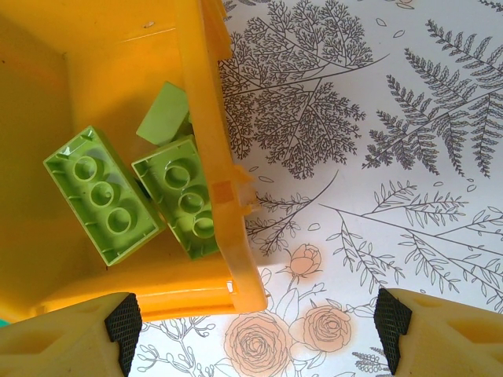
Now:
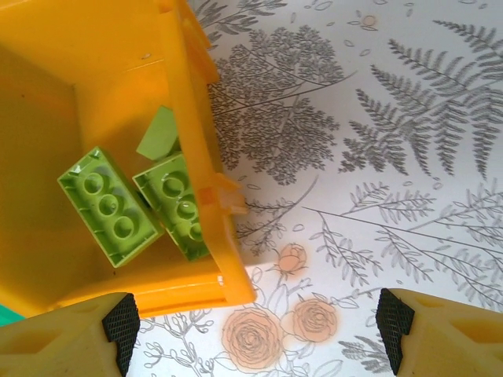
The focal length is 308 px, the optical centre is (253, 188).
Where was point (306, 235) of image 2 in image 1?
[323, 235]
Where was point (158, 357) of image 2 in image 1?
[153, 361]
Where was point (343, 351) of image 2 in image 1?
[357, 363]
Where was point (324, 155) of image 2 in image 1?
[347, 148]
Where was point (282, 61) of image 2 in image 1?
[304, 39]
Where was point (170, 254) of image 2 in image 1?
[170, 250]
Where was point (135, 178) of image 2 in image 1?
[134, 165]
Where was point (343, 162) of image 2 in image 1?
[367, 156]
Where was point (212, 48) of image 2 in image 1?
[226, 19]
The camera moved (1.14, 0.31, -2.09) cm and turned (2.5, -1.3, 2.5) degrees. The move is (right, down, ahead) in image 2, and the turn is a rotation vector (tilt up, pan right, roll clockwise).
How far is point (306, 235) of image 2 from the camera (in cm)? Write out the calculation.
Match in image 1: (323, 235)
Lens distortion: small
With the camera's turn undone = (323, 235) rotated by (-2.5, 1.3, -2.5) degrees = (333, 246)
Shift in x = 333 - 306 = 27 px
Pixels from centre = 333 - 253 = 80 px
Depth = (focal length * move right - pixels from centre * move ahead) / shift = (308 * 1.14 - 80 * (-2.09)) / 27 = (351.12 - (-167.2)) / 27 = 518.32 / 27 = 19.2 cm
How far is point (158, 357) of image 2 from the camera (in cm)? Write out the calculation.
Match in image 1: (153, 361)
Lens distortion: small
With the camera's turn undone = (153, 361) rotated by (-2.5, 1.3, -2.5) degrees = (166, 382)
Shift in y = 382 - 357 = 25 px
Pixels from centre = 382 - 188 = 194 px
Depth = (focal length * move down - pixels from centre * move ahead) / shift = (308 * 0.31 - 194 * (-2.09)) / 25 = (95.48 - (-405.46)) / 25 = 500.94 / 25 = 20.0 cm
